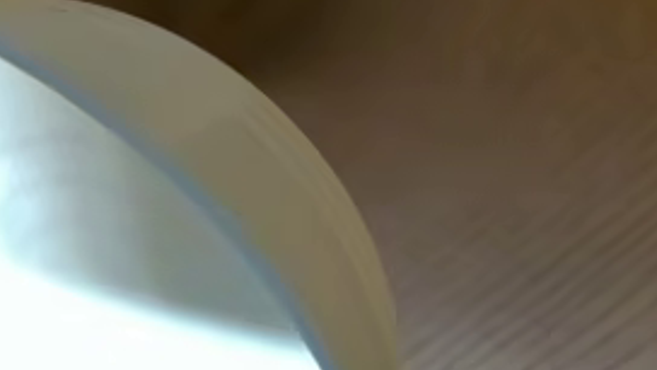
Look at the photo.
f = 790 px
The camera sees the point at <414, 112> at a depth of 24 cm.
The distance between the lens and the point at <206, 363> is 13 cm.
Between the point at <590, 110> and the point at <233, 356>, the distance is 15 cm.
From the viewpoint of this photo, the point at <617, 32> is 23 cm away.
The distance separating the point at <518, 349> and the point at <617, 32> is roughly 10 cm.
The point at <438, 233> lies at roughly 25 cm from the camera.
